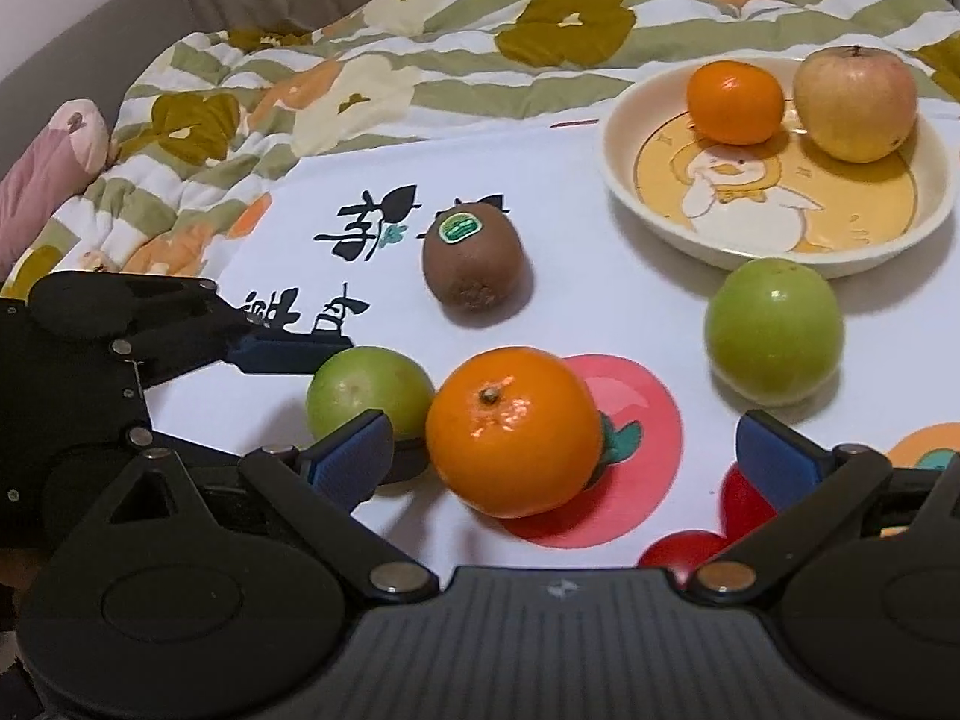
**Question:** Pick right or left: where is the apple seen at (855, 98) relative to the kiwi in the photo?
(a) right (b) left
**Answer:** a

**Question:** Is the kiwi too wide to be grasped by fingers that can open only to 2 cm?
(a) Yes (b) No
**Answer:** a

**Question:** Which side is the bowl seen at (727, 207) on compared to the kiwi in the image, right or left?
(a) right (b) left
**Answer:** a

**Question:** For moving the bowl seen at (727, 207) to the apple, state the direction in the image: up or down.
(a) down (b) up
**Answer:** b

